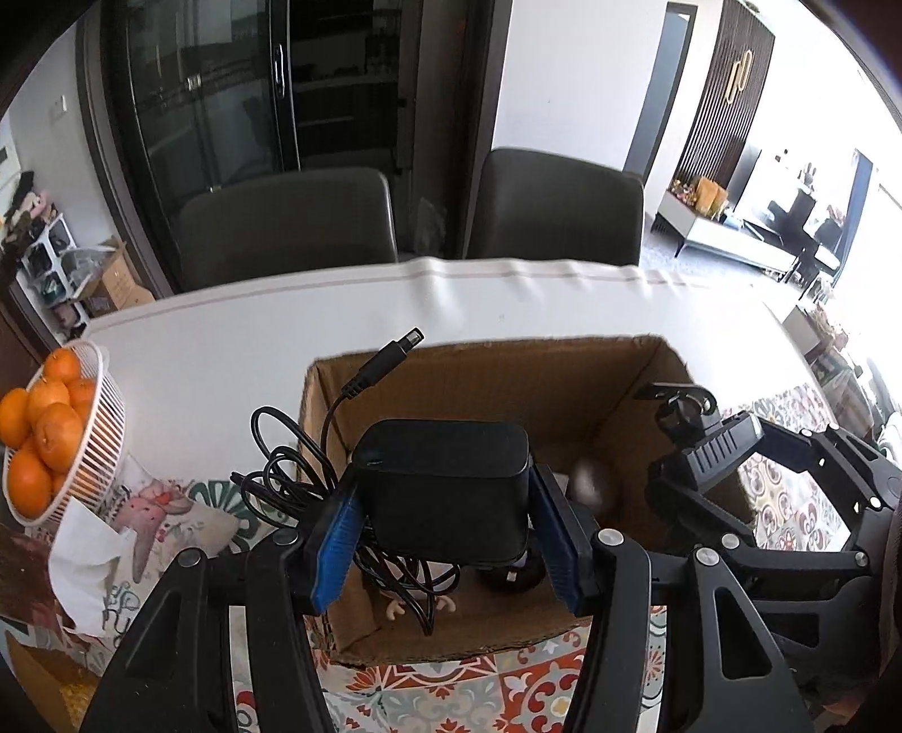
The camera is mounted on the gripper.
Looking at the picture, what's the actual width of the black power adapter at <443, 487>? 0.051 meters
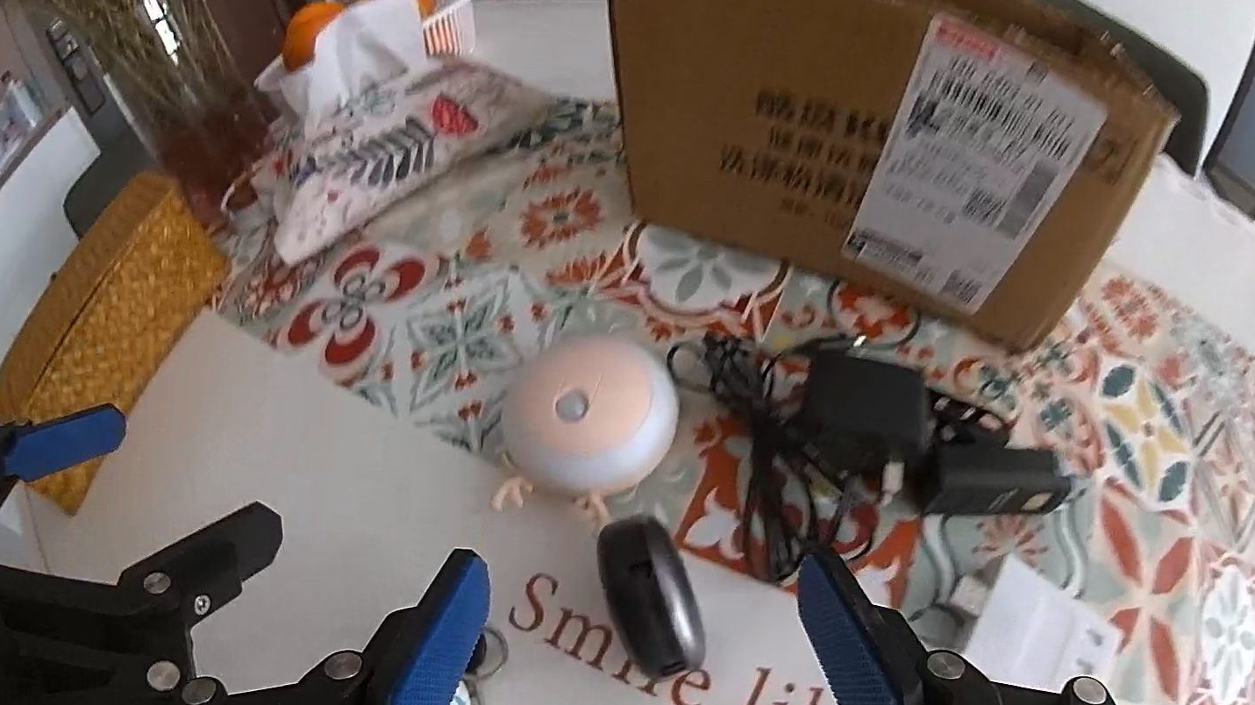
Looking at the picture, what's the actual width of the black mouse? 0.025 meters
